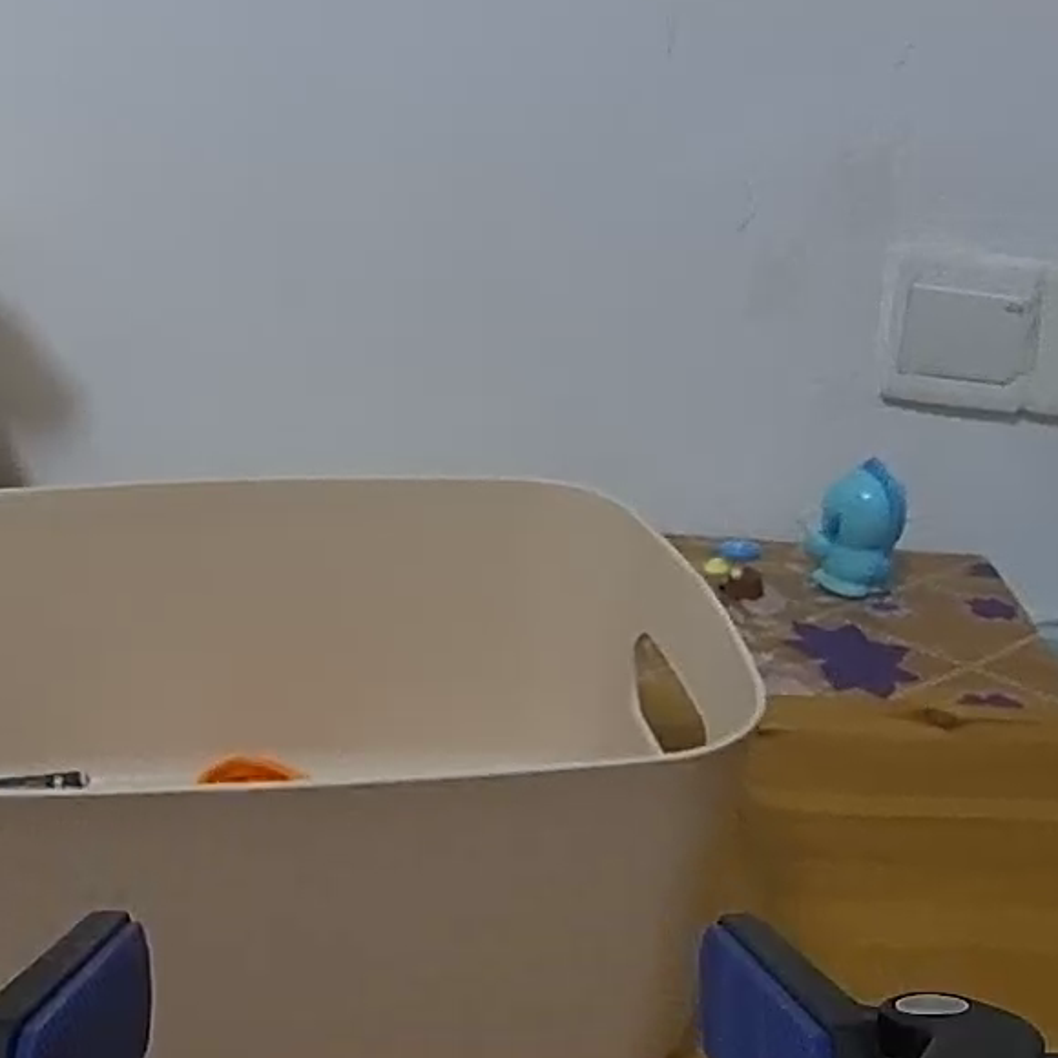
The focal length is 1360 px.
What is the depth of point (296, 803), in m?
0.284
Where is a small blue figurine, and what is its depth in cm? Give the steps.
Pixel: (863, 509)
Endpoints: (839, 596), (873, 456)
Size in the image = sqrt((873 - 839)^2 + (596 - 456)^2) = 144 px
True size: about 7.5 cm
Distance from the camera = focal length * true size / size in the image = 1360 * 7.5 / 144 = 70.8 cm
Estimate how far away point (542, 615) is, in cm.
48.5
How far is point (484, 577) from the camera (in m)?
0.484
